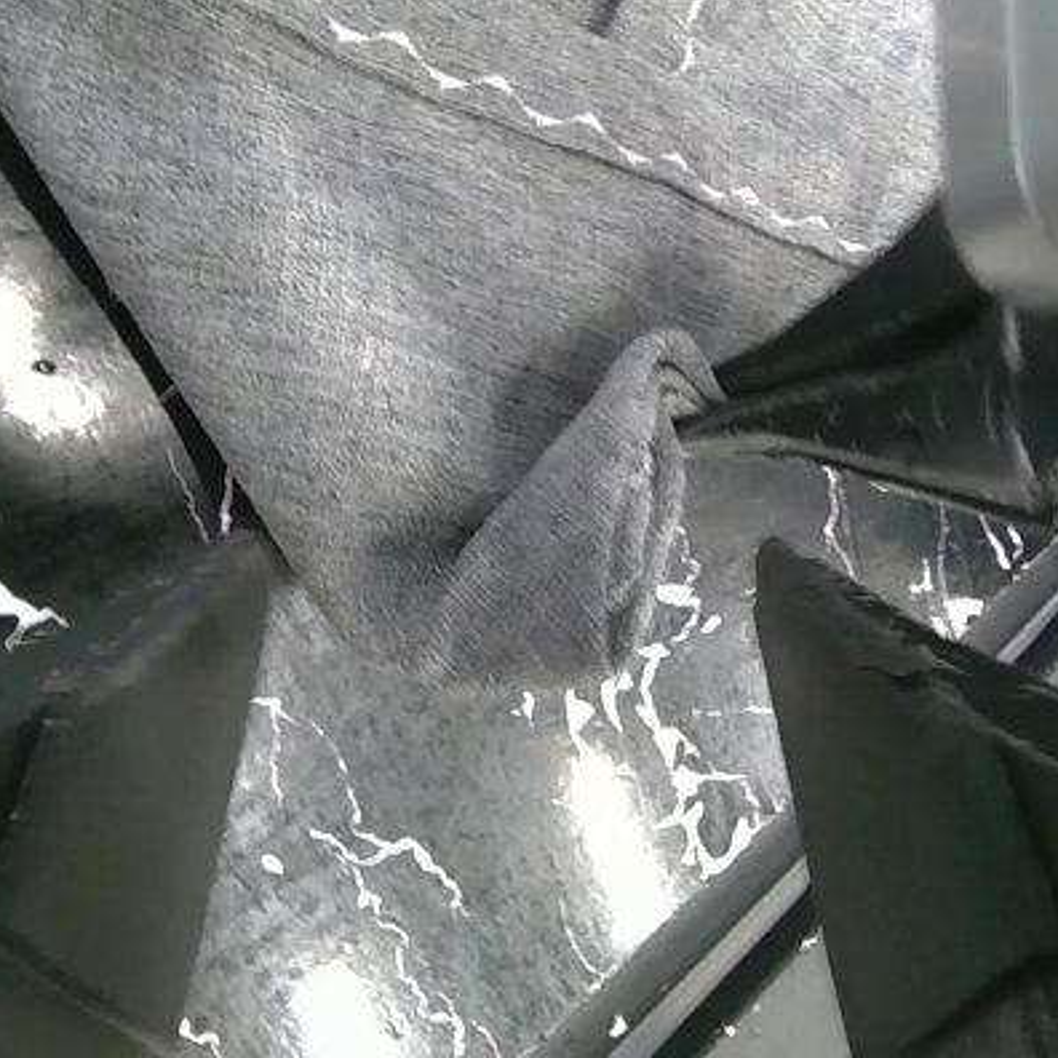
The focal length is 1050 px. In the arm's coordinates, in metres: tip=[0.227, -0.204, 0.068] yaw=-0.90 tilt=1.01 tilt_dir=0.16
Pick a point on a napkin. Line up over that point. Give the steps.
Napkin: pixel (567, 538)
Spot straight below the gripper: (374, 529)
Gap right in the picture ≈ 0.021 m
Gap up in the picture ≈ 0.000 m
Picture right, in the arm's axes = (cos(yaw), sin(yaw)) = (cos(-0.90), sin(-0.90)) = (0.622, -0.783)
Picture up, in the arm's axes = (-sin(yaw), cos(yaw)) = (0.783, 0.622)
Move = gap right · picture right + gap up · picture up = 0.021 · (0.622, -0.783) + 0.000 · (0.783, 0.622) = (0.013, -0.016) m
New position = tip + move = (0.227, -0.204) + (0.013, -0.016) = (0.240, -0.220) m
Distance to move = √(0.013² + (-0.016)²) = 0.021 m
Lined up to begin with (within 0.02 m)? 0.021 ≥ 0.02, so no
